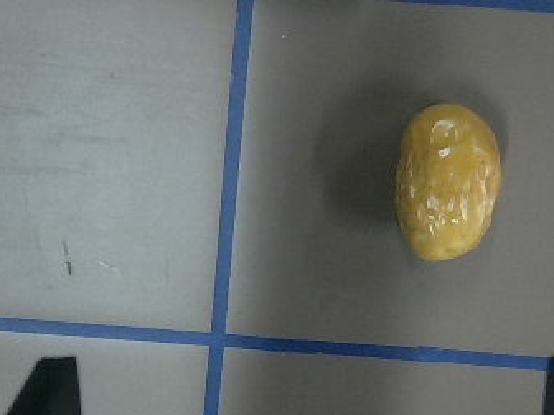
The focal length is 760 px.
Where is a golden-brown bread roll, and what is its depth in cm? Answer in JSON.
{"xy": [449, 181], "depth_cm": 43.3}
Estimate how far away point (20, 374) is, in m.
0.502
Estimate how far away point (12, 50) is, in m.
0.466
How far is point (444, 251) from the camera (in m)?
0.447
